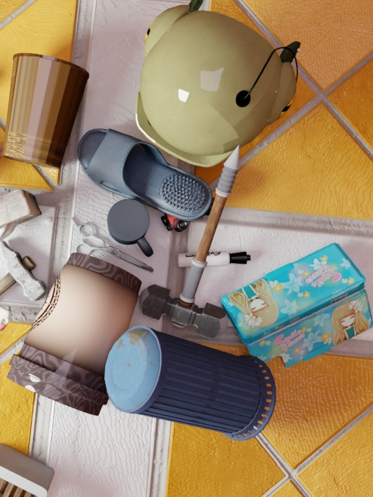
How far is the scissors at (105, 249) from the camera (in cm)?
111.5
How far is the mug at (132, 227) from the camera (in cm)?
108.4
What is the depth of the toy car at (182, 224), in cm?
109.8
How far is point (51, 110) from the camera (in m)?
1.015
